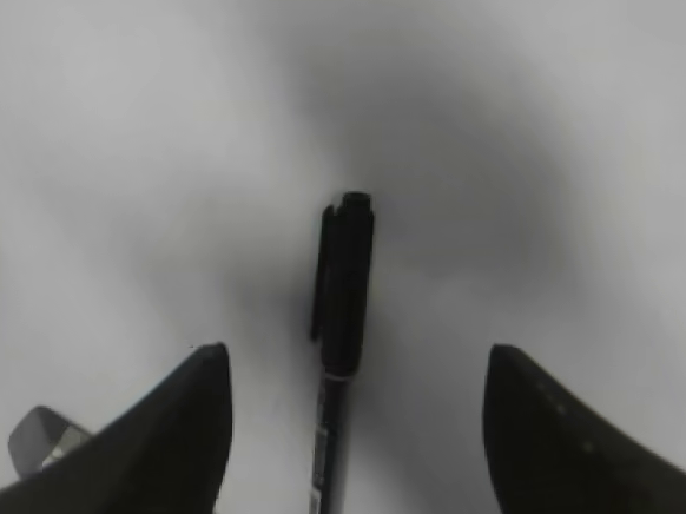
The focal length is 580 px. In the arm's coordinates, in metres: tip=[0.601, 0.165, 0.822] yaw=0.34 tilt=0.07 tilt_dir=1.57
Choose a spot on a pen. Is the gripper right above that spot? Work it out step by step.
Pen: pixel (340, 297)
Where the gripper would land: (350, 312)
Gap right in the picture ≈ -0.003 m
Gap up in the picture ≈ 0.005 m
Picture right, in the arm's axes = (cos(yaw), sin(yaw)) = (cos(0.34), sin(0.34)) = (0.943, 0.333)
Picture up, in the arm's axes = (-sin(yaw), cos(yaw)) = (-0.333, 0.943)
Move = gap right × picture right + gap up × picture up = -0.003 × (0.943, 0.333) + 0.005 × (-0.333, 0.943) = (-0.004, 0.004) m
Target = tip + move = (0.601, 0.165) + (-0.004, 0.004) = (0.597, 0.169) m
Length of the move = √((-0.004)² + 0.004²) = 0.006 m
Lined up (within 0.02 m)? 0.006 < 0.02, so yes
